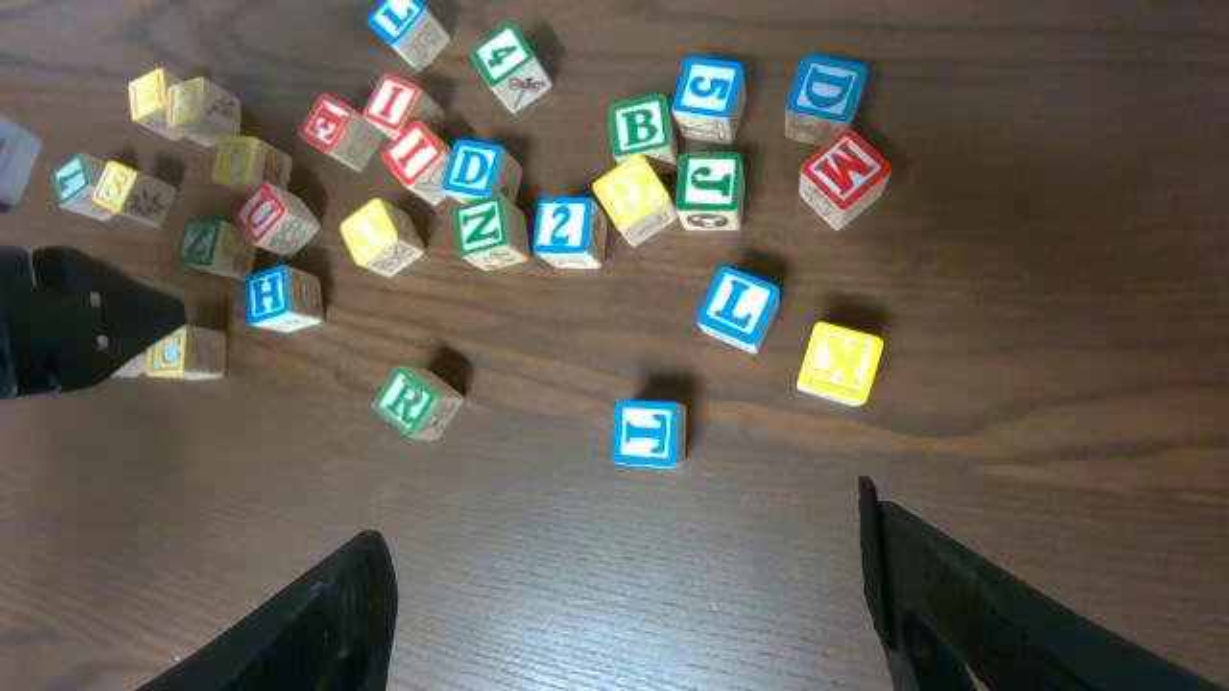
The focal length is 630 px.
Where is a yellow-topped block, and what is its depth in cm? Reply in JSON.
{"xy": [842, 352], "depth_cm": 27.4}
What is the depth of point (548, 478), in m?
0.333
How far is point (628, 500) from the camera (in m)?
0.320
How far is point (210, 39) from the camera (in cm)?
44.9
